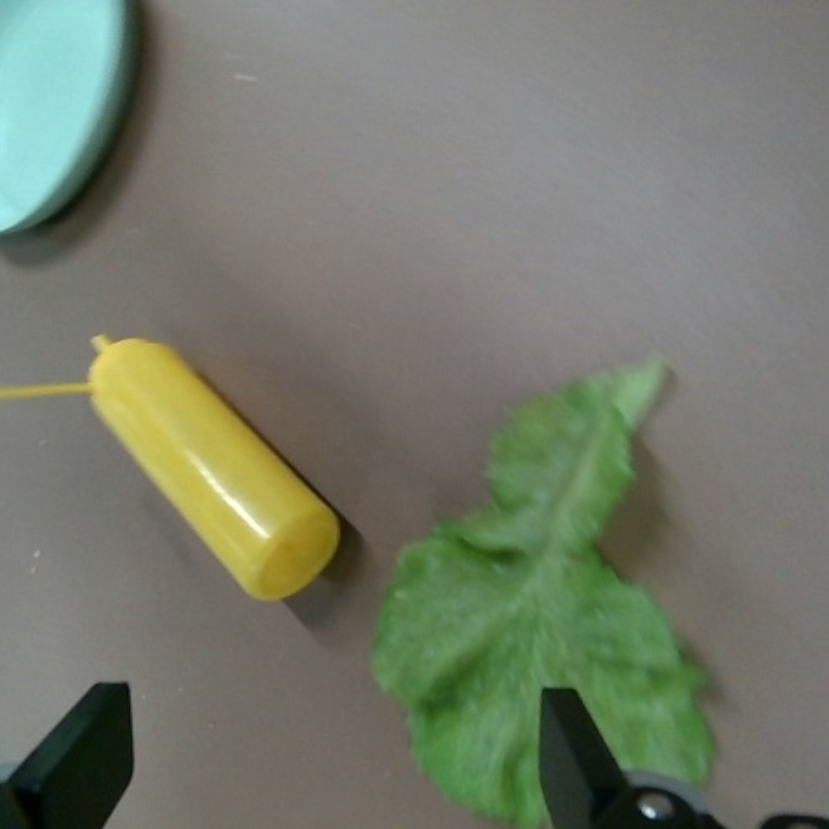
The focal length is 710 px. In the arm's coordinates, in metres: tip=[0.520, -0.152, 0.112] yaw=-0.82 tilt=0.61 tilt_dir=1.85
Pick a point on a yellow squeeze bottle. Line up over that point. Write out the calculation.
Yellow squeeze bottle: at (263, 522)
Going straight down, the gripper lands at: (511, 646)
Gap right in the image ≈ -0.089 m
Gap up in the image ≈ 0.045 m
Image right, in the arm's axes = (cos(yaw), sin(yaw)) = (cos(-0.82), sin(-0.82)) = (0.682, -0.731)
Image up, in the arm's axes = (-sin(yaw), cos(yaw)) = (0.731, 0.682)
Move = gap right × image right + gap up × image up = -0.089 × (0.682, -0.731) + 0.045 × (0.731, 0.682) = (-0.028, 0.096) m
Goal = tip + move = (0.520, -0.152) + (-0.028, 0.096) = (0.492, -0.056) m
Length of the move = √((-0.028)² + 0.096²) = 0.100 m
Lined up before the move (within 0.02 m)? 0.100 ≥ 0.02, so no
